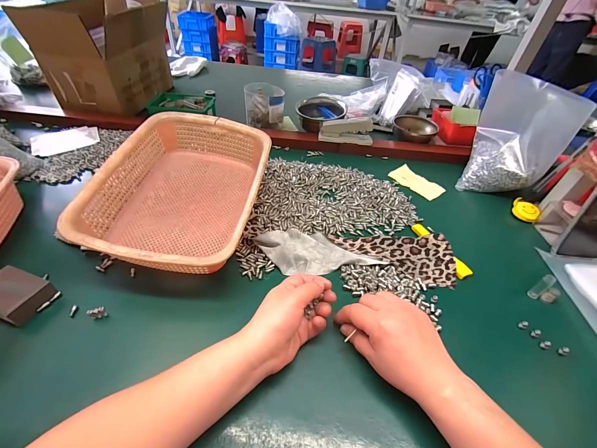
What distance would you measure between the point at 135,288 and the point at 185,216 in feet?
0.42

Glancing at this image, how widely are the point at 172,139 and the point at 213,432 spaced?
45.2 cm

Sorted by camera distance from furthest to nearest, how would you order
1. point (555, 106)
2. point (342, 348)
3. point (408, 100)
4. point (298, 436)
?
point (408, 100) > point (555, 106) > point (342, 348) > point (298, 436)

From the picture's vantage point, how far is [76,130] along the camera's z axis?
64.2cm

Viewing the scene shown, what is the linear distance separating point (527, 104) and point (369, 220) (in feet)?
1.18

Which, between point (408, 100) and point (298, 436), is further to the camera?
point (408, 100)

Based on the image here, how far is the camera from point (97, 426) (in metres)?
0.21

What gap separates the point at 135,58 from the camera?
685 millimetres

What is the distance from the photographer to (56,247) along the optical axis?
0.41 meters

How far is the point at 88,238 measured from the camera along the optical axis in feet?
1.06

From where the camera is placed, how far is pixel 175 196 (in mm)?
476

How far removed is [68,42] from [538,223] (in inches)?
38.71

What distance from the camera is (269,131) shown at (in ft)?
2.33

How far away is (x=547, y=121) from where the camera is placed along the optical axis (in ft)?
1.54

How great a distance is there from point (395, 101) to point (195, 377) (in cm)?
76.7

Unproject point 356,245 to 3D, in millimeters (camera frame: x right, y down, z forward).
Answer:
(93, 35, 448)

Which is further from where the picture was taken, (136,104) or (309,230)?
(136,104)

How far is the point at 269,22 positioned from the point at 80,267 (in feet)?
8.78

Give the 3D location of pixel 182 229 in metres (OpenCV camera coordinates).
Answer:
(-0.176, 0.009, 0.426)

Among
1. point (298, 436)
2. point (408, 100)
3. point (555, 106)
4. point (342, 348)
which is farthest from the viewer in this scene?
point (408, 100)

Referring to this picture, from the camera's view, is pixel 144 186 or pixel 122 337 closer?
pixel 122 337

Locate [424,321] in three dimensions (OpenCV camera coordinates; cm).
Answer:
(13.2, 10.3, 29.5)

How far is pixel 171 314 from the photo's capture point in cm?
37.6
